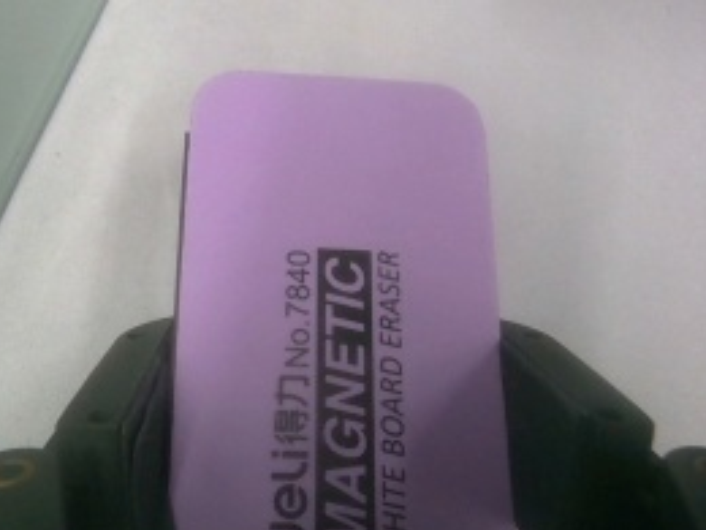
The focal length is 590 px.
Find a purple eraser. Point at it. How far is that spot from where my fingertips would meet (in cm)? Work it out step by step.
Where the fingertips would meet: pixel (322, 365), depth ≈ 11.4 cm
Purple eraser: pixel (335, 338), depth ≈ 7.8 cm
Ahead = object depth - fingertip depth = 7.8 - 11.4 = -3.6 cm
Right of the fingertips ≈ -0.1 cm
Down from the fingertips ≈ -0.6 cm
Straight-line distance = sqrt(ahead^2 + right^2 + down^2) = sqrt((-3.6)^2 + (-0.1)^2 + (-0.6)^2) = 3.7 cm
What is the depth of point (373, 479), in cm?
7.4
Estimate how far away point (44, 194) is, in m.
0.12
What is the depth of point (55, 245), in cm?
11.7
